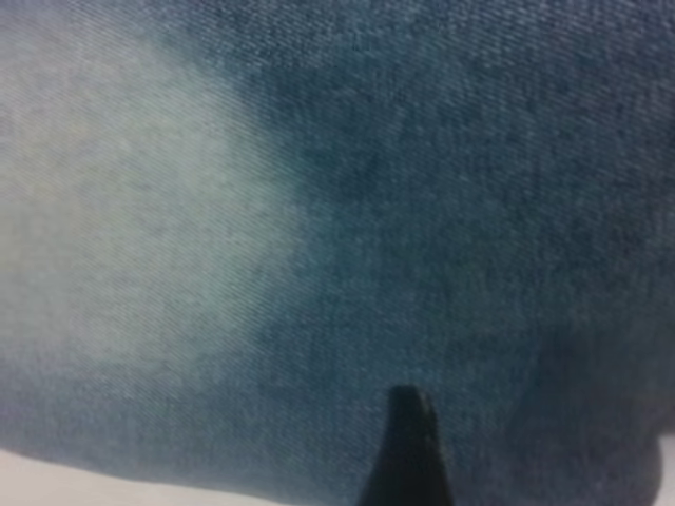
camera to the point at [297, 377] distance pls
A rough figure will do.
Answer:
6 inches
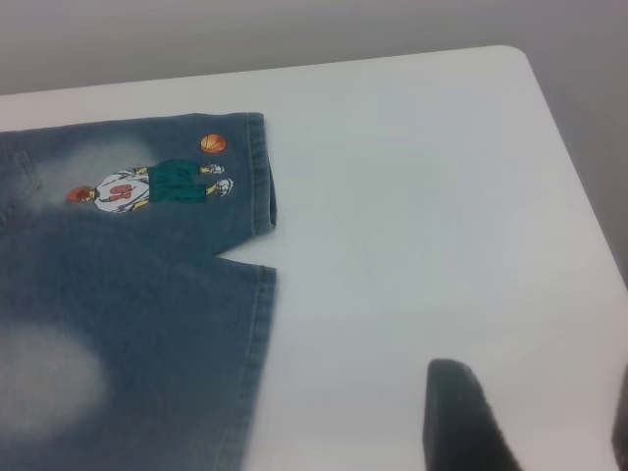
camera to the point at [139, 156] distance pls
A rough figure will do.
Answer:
25 inches
